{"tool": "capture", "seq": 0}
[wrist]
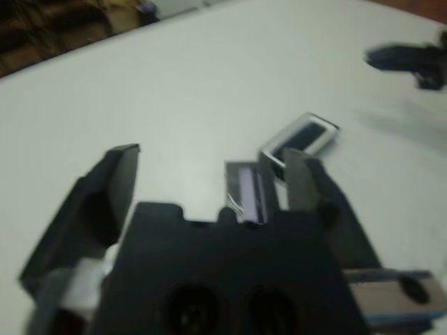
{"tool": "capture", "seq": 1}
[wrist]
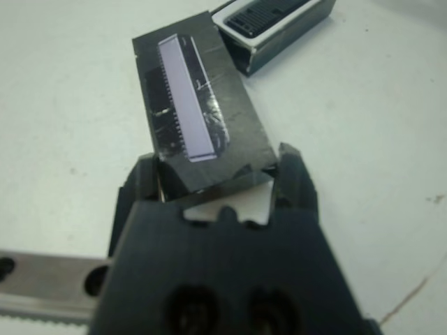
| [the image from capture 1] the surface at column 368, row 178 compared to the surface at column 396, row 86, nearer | surface at column 368, row 178 |
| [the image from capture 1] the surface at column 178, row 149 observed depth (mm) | 101 |
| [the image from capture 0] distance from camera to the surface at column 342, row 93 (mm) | 342 |
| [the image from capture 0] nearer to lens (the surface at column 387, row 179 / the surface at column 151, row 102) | surface at column 387, row 179 |
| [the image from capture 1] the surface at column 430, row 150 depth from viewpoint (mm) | 124 |
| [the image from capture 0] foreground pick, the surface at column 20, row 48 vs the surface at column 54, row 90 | surface at column 54, row 90 |
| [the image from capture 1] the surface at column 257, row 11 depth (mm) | 143 |
